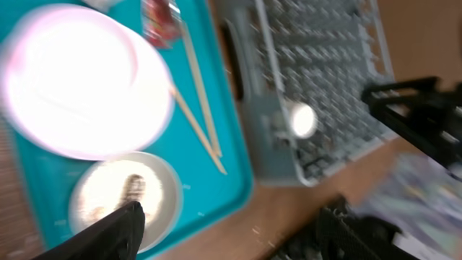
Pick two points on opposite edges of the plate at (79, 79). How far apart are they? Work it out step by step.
Physical span ≈ 17.1 cm
Opposite edges: (48, 150), (120, 23)
Span in pixels = √((120 - 48)² + (150 - 23)²) = 146 px
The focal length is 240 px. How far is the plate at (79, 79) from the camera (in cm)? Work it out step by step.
Distance from the camera = focal length × physical span / span in pixels = 240 × 17.1 / 146 = 28.1 cm
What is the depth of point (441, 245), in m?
0.781
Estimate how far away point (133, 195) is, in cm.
30.5
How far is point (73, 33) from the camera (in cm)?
26.6
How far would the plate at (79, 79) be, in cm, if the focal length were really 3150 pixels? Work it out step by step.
Distance from the camera = focal length × physical span / span in pixels = 3150 × 17.1 / 146 = 368.9 cm
